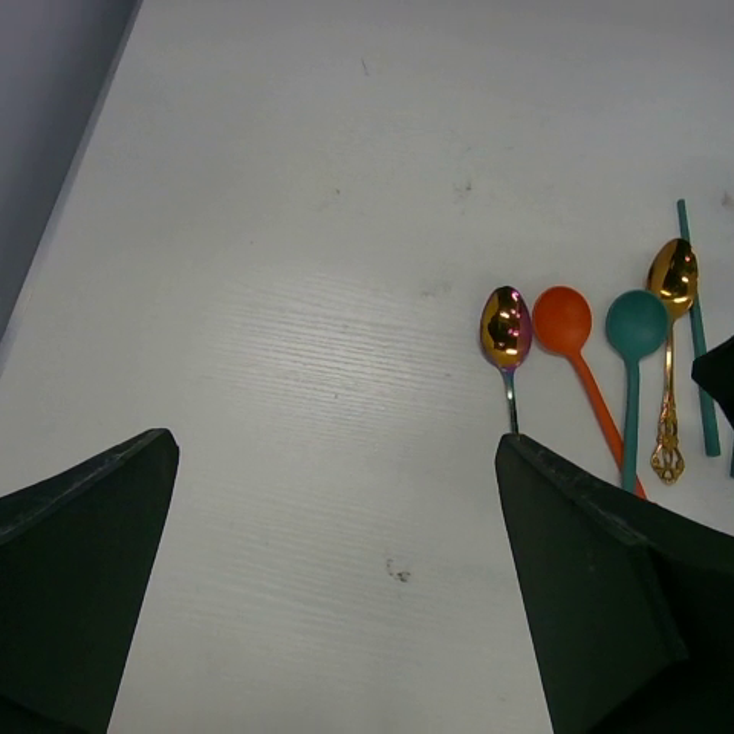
If the iridescent spoon at (505,324)'s image x-coordinate (increasing rightward) were mistakenly reported using the teal spoon at (636,321)'s, would the value be too large or too small? -> too large
Is a leftward move in the image the correct choice for getting from the teal spoon at (636,321) to the iridescent spoon at (505,324)? -> yes
To tow the orange spoon at (563,314) closer to the centre of the photo, which side of it should the rope be tied to, right or left? -> left
